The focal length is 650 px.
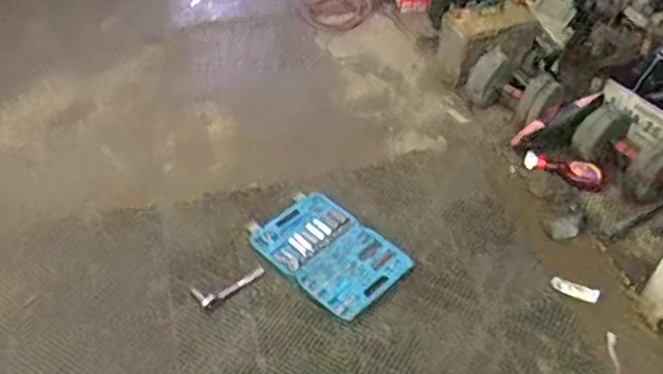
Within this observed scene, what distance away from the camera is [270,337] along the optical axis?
1.636 m

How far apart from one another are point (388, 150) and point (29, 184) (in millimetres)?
1137

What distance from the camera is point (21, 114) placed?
2.149 meters

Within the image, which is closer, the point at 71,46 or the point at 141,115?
the point at 141,115

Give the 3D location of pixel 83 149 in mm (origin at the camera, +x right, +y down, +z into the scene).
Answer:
(-803, -121, 2086)

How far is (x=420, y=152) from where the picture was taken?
2024mm

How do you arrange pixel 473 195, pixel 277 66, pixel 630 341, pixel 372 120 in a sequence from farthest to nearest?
pixel 277 66
pixel 372 120
pixel 473 195
pixel 630 341

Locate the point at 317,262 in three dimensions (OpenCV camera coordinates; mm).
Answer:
(-39, 204, 1767)

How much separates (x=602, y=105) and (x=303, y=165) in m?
0.959

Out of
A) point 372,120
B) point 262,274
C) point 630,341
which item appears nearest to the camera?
point 630,341

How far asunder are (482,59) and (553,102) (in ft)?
0.917

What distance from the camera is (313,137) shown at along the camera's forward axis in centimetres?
205.0

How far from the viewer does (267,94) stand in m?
2.451

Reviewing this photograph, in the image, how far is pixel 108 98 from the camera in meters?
2.240

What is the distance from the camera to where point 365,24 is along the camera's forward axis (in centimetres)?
270.1

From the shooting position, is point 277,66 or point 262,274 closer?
point 262,274

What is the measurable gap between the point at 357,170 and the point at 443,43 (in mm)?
623

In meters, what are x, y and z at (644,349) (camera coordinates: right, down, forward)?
(0.733, 0.380, 1.561)

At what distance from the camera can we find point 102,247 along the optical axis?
1843 mm

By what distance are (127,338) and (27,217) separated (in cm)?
54.9

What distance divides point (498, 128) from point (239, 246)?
3.164 feet

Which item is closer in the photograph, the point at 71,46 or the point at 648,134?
the point at 648,134

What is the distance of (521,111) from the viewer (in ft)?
7.081
